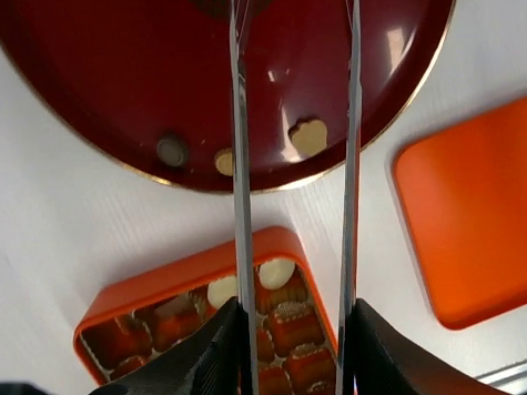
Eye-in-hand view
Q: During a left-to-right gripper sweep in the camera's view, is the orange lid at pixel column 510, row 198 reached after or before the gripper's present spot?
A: after
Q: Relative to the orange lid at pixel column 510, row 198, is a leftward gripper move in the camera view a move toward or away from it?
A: away from
